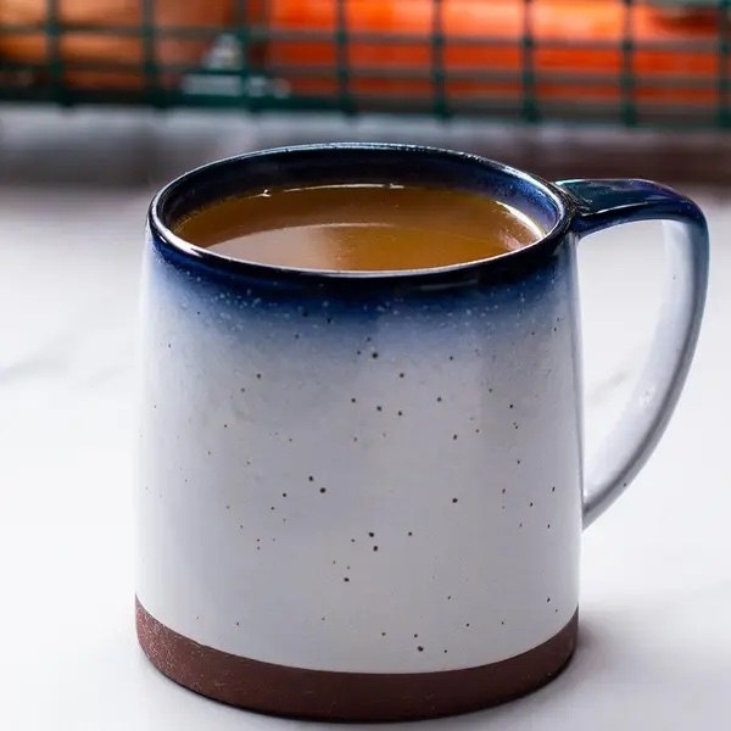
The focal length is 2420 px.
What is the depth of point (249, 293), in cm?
45.7
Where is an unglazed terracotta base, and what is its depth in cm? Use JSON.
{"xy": [349, 685], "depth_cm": 47.9}
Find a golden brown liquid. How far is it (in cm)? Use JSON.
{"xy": [358, 229], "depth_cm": 50.2}
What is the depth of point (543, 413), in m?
0.47
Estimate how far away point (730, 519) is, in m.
0.58
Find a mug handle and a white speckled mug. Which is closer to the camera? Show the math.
Mug handle: pixel (669, 327), depth ~ 51.1 cm
White speckled mug: pixel (380, 447), depth ~ 45.8 cm
Compare the depths: 45.8 < 51.1
Closer to the camera: white speckled mug
